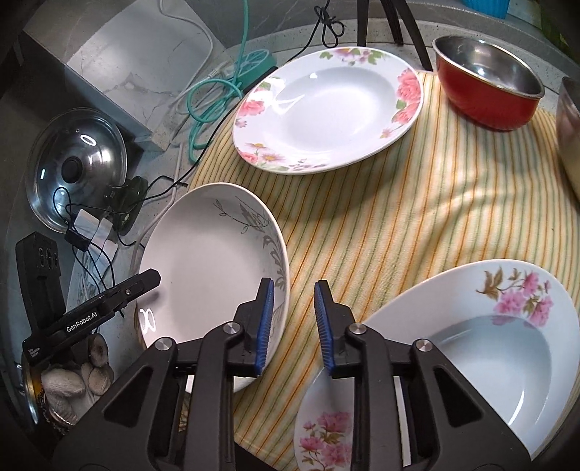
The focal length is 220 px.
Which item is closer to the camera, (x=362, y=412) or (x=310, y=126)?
(x=362, y=412)

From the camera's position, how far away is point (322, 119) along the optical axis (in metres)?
0.19

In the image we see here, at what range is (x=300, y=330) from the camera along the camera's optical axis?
0.14 meters

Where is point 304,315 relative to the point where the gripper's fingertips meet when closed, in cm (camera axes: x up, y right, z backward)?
(-2.1, 0.8, -1.4)

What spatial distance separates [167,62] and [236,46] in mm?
175

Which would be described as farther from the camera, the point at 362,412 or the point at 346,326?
the point at 346,326

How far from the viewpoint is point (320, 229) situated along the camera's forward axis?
16.0 centimetres

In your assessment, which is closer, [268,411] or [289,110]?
[268,411]

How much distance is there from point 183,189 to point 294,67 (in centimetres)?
23.5

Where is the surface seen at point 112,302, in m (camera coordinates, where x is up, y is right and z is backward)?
(-0.060, -0.147, -0.134)

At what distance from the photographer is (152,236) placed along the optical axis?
20.5cm

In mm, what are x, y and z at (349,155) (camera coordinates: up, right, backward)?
(50, 39, -140)

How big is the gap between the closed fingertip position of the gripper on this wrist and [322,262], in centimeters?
3.3

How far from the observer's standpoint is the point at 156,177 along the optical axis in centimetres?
37.6

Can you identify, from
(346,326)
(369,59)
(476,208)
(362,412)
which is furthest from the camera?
(369,59)

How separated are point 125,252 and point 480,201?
505 millimetres

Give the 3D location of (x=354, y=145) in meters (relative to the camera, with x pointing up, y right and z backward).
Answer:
(0.064, 0.049, -0.158)

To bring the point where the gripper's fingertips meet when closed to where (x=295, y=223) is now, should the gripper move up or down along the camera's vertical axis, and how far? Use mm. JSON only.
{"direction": "up", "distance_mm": 42}

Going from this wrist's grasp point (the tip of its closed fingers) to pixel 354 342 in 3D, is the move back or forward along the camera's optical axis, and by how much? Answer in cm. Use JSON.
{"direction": "back", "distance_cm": 5.6}

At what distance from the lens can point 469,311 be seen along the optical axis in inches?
3.26

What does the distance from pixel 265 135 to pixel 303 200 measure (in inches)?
3.08

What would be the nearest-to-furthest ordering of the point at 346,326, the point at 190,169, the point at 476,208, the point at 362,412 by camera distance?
the point at 362,412 < the point at 346,326 < the point at 476,208 < the point at 190,169

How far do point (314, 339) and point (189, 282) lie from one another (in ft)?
0.44

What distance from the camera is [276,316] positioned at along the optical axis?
0.458ft

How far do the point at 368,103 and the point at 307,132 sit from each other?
0.218ft

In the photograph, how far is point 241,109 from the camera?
0.21 m

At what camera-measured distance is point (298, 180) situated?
180mm
